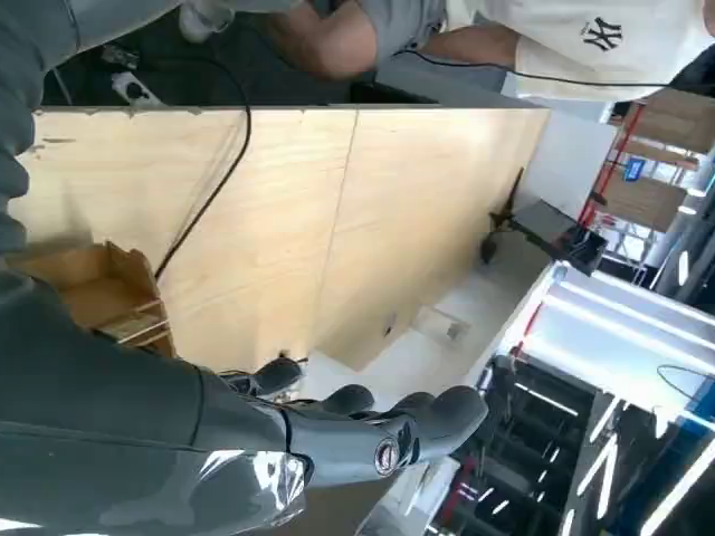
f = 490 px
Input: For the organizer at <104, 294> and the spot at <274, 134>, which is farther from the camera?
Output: The spot at <274, 134> is further.
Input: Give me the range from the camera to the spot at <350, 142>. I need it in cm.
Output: That's 67cm.
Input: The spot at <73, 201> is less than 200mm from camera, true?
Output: no
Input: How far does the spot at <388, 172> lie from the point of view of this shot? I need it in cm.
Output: 81cm from the camera.
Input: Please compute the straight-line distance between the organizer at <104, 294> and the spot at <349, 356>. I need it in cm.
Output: Straight line: 70cm.
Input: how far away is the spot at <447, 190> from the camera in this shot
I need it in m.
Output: Estimated at 1.12m.
